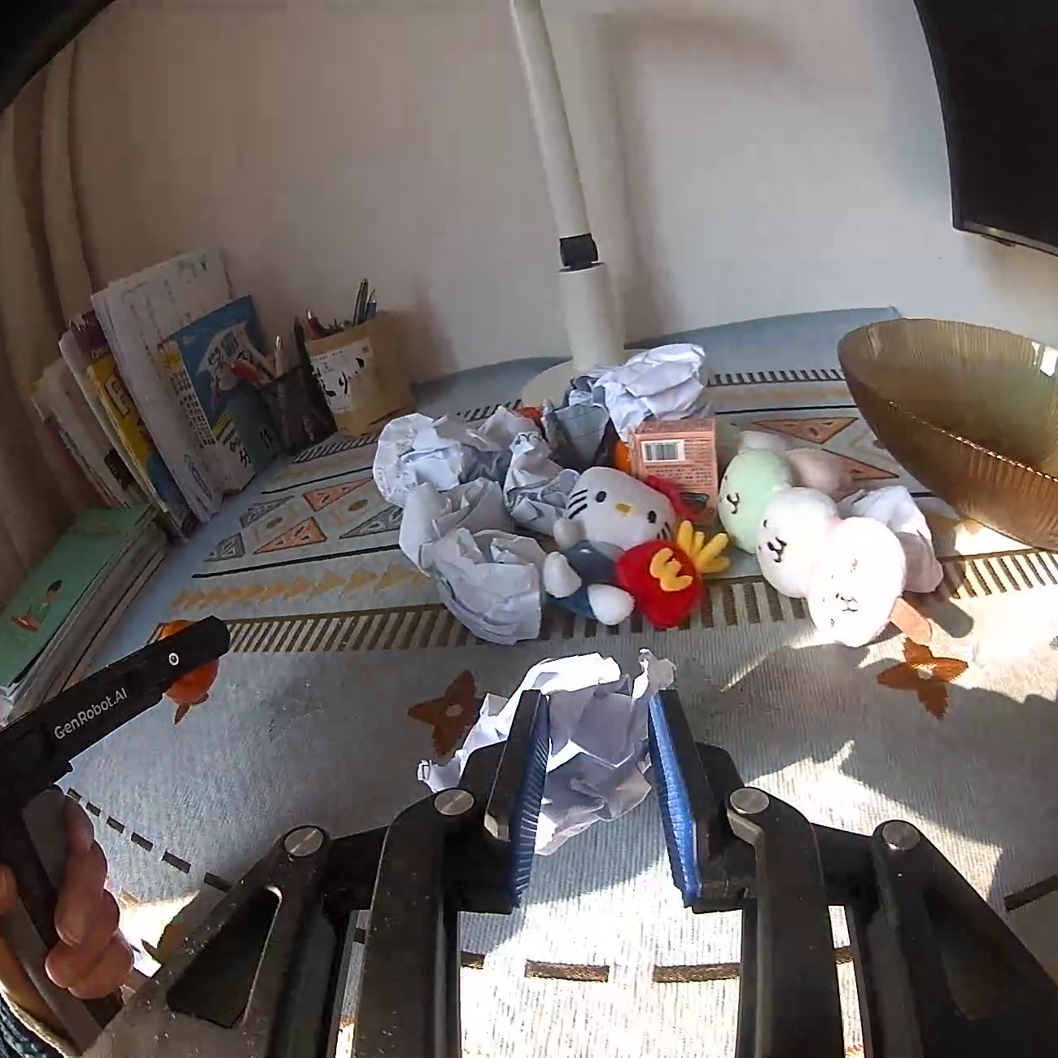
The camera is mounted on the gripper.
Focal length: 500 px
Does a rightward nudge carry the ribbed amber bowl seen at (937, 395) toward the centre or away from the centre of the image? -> away from the centre
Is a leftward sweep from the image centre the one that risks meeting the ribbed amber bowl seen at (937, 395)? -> no
